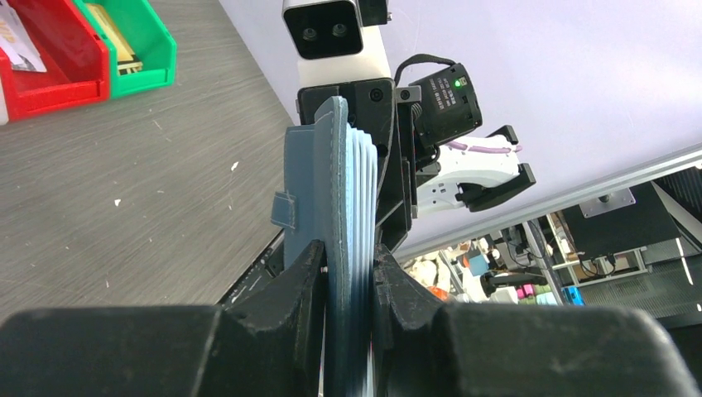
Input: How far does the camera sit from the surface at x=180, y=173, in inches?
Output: 21.7 in
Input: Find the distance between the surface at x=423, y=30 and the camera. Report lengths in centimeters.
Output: 75.0 cm
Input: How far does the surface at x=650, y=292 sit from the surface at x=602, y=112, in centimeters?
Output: 488.7 cm
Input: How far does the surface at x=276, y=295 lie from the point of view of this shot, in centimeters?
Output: 8.5 cm
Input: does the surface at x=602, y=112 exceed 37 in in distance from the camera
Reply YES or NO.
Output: NO
